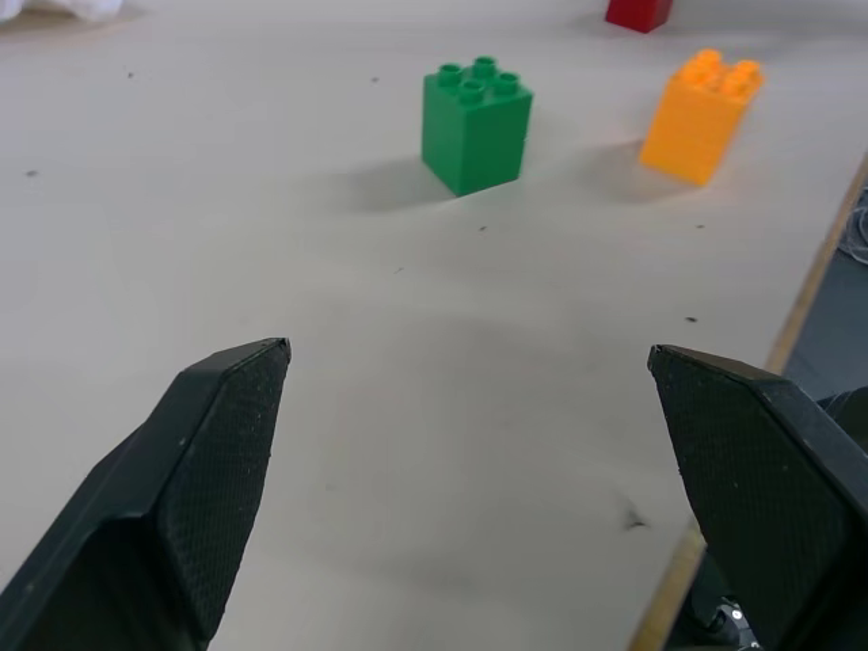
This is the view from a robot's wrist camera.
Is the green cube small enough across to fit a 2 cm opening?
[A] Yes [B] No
B
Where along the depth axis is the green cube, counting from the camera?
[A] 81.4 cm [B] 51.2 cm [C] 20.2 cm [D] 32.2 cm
C
